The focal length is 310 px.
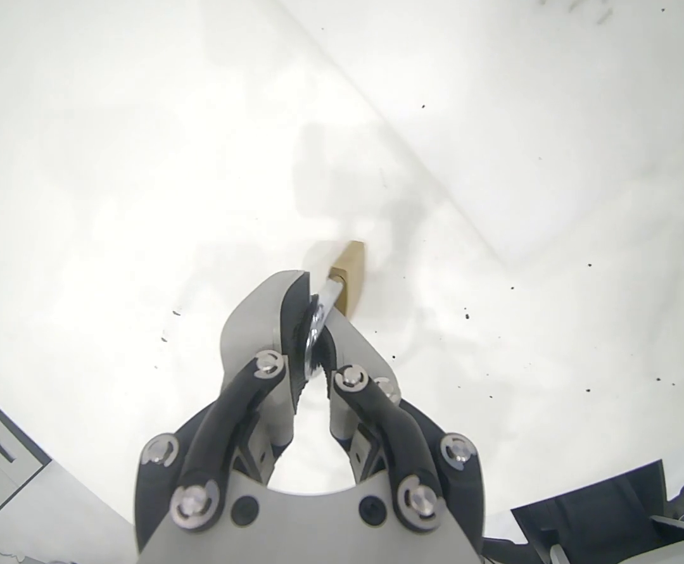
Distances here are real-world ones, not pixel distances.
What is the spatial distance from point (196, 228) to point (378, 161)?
97 millimetres

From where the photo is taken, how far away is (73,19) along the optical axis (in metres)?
0.123

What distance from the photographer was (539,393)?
0.600 ft

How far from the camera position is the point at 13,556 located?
5.342 feet

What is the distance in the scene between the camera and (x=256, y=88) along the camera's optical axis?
131 millimetres

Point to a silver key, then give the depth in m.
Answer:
(320, 314), 0.109 m

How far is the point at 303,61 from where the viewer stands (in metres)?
0.127

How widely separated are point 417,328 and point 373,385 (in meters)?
0.092

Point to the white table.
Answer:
[112, 125]

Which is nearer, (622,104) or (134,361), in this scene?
(622,104)

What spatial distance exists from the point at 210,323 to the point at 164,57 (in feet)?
0.437

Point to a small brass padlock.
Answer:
(351, 271)

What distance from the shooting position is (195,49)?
0.416 feet

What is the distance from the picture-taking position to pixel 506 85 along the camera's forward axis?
12.6cm

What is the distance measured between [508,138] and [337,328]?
0.108m

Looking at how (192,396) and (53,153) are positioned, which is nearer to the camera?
(53,153)

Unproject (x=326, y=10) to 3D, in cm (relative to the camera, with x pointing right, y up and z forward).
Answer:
(-0.6, 10.7, 12.0)

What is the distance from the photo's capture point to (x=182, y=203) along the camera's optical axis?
0.151 meters

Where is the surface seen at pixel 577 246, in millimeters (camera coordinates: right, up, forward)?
(112, 17, 151)
